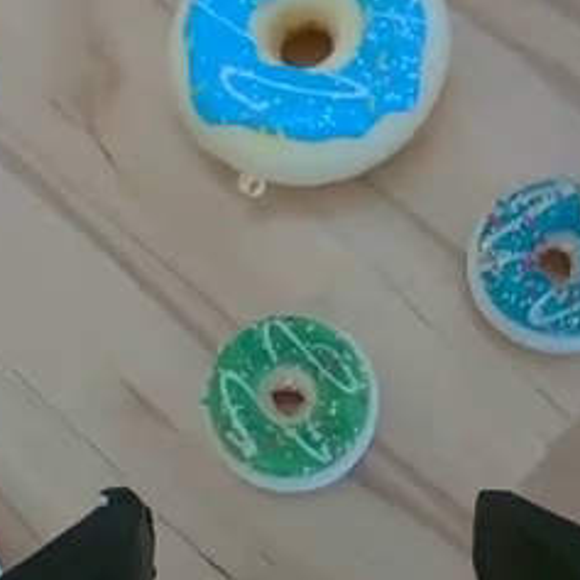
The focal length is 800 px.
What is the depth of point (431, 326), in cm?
23.5
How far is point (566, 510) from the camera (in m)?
0.220
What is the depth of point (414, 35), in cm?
22.1
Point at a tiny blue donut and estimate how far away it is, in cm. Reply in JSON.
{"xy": [561, 272], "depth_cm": 22.2}
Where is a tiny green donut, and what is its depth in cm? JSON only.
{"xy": [294, 387], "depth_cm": 22.8}
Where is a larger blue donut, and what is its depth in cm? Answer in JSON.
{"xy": [294, 101], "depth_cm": 22.2}
